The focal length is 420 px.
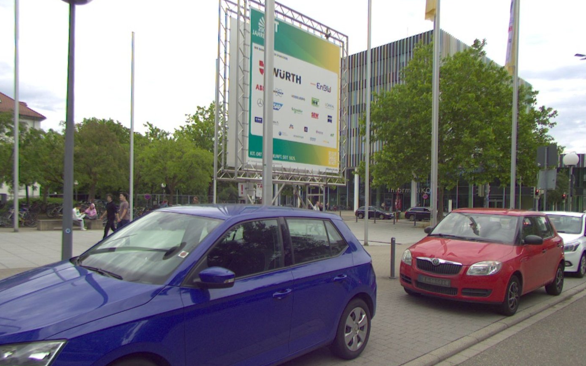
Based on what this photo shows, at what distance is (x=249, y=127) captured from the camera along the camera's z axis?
8.24 meters

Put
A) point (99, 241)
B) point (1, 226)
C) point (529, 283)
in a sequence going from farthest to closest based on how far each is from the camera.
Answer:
point (1, 226) > point (529, 283) > point (99, 241)

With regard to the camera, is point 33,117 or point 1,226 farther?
point 33,117

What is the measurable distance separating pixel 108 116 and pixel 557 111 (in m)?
61.2

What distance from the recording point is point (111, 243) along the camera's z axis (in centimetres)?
374

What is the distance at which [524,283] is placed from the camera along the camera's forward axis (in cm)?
658

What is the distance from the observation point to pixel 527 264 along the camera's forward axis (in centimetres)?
663

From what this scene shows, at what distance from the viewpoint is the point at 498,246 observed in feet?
22.6

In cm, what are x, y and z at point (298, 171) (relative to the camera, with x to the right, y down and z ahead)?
(13, -27, 1024)

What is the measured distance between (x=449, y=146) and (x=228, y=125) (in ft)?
80.1

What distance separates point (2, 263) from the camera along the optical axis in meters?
8.62

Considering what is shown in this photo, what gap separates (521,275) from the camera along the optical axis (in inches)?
256

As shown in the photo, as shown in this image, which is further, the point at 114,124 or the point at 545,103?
the point at 114,124

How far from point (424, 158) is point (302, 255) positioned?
2704 centimetres

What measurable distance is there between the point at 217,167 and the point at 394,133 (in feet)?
69.6

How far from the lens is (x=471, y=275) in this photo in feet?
19.9

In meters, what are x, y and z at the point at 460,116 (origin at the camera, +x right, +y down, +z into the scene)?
(10.28, -3.91, 27.49)

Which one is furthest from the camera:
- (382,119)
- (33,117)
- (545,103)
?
(33,117)

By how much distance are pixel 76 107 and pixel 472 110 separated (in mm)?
25120

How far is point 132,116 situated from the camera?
21.6 metres

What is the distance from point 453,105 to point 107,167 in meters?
20.2

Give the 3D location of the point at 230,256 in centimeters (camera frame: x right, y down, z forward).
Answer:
(-61, 69, 403)

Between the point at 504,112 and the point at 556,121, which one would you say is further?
the point at 504,112
